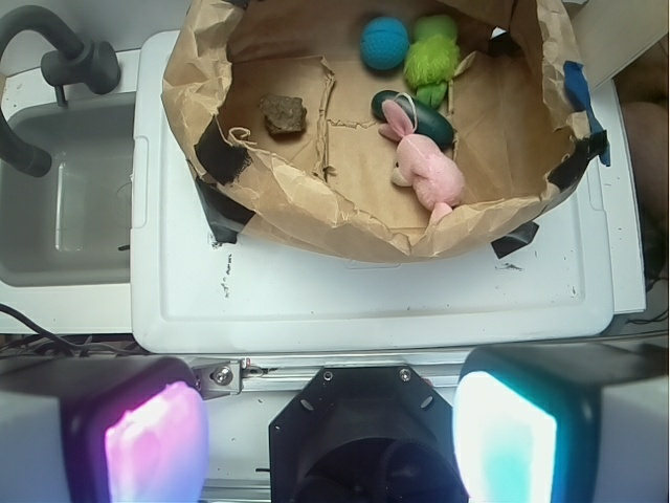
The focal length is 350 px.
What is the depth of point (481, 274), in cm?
28.6
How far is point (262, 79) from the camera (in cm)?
30.3
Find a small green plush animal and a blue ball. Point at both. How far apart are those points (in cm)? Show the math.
Small green plush animal: at (433, 55), depth ≈ 26.9 cm
Blue ball: at (384, 39), depth ≈ 26.8 cm
Difference across the image ≈ 4.2 cm
Depth difference = 26.9 - 26.8 = 0.1 cm
Straight-line distance = √(difference across the image² + depth difference²) = √(4.2² + 0.1²) = 4.2 cm
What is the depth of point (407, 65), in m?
0.28
